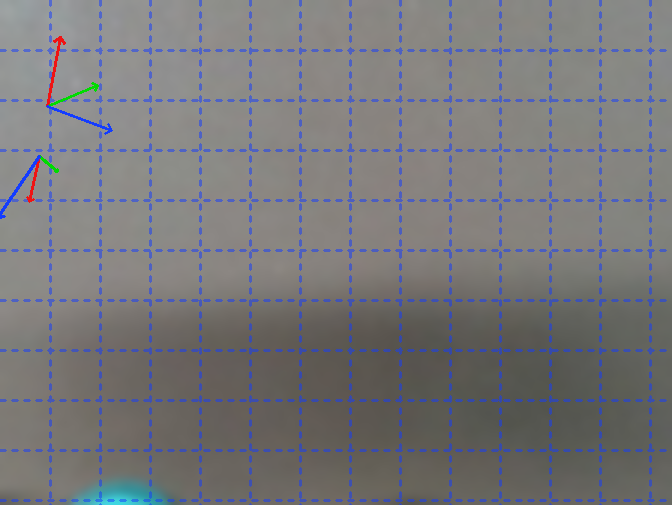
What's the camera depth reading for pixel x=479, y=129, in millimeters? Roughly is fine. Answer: 174 mm
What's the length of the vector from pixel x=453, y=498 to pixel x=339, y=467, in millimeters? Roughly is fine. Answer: 22 mm
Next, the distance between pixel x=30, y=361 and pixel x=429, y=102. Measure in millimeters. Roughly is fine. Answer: 87 mm
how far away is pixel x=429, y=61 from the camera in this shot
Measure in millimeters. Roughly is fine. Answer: 172 mm
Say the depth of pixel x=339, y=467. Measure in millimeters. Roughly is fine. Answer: 174 mm
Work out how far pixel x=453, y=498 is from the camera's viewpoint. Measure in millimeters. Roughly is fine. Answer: 177 mm
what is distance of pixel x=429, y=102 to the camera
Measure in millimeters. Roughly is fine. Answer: 172 mm
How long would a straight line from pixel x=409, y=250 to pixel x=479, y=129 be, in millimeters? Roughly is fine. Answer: 25 mm
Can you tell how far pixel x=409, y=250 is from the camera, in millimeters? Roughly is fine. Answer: 173 mm
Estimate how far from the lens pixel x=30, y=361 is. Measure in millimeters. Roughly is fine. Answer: 166 mm
